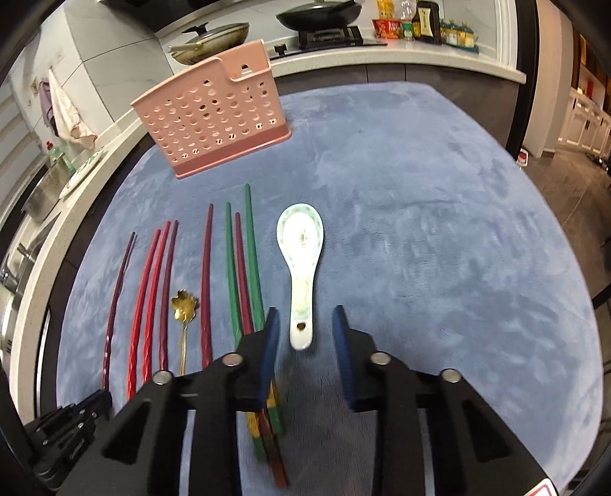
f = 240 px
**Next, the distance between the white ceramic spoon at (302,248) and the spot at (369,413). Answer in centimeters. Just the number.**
12.6

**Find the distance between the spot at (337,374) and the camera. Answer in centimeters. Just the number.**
13.5

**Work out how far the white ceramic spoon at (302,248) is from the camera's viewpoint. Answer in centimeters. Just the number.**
17.9

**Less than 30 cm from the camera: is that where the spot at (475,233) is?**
Yep

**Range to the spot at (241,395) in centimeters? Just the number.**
6.5

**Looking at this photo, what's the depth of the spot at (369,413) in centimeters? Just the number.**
11.7

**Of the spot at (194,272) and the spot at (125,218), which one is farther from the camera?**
spot at (125,218)

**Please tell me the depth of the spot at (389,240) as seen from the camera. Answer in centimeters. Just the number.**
17.9

